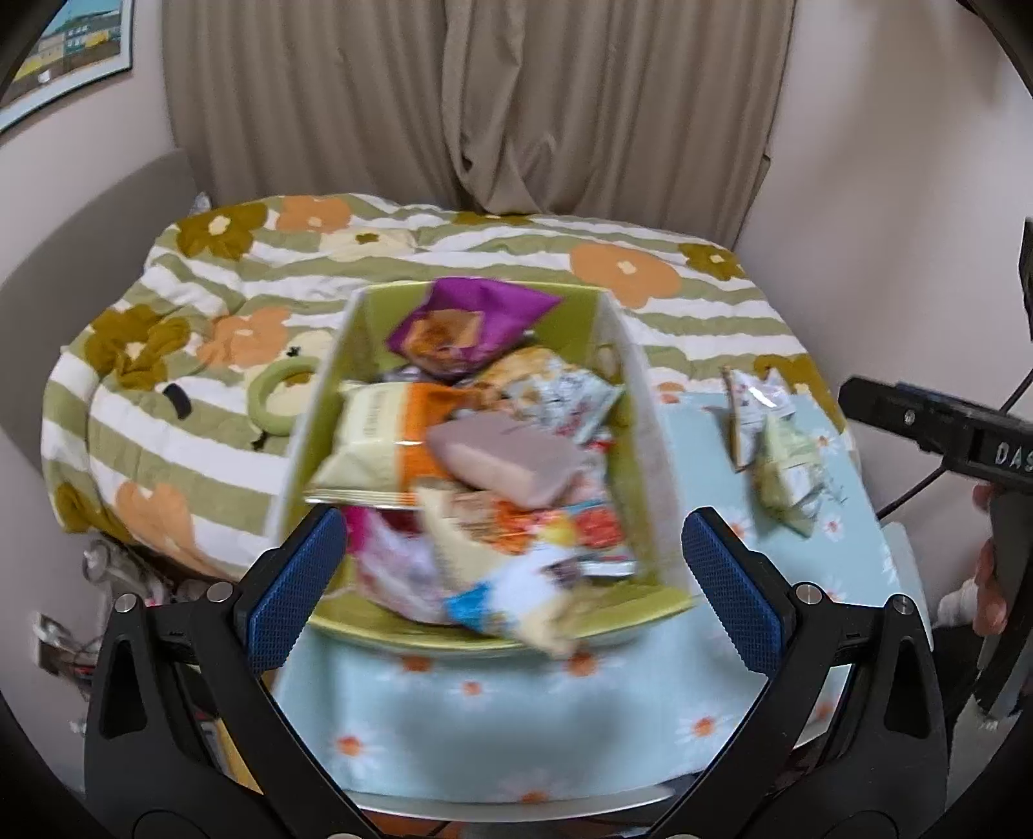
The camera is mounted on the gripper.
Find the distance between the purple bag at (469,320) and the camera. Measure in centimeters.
32.3 cm.
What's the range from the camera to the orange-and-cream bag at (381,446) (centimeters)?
24.8 cm.
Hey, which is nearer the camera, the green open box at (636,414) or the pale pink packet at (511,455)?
The pale pink packet.
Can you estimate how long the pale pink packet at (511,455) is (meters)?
0.103 m.
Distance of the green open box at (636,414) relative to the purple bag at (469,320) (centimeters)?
15.9 cm.
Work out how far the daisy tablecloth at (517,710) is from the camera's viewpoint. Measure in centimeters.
24.3 cm.
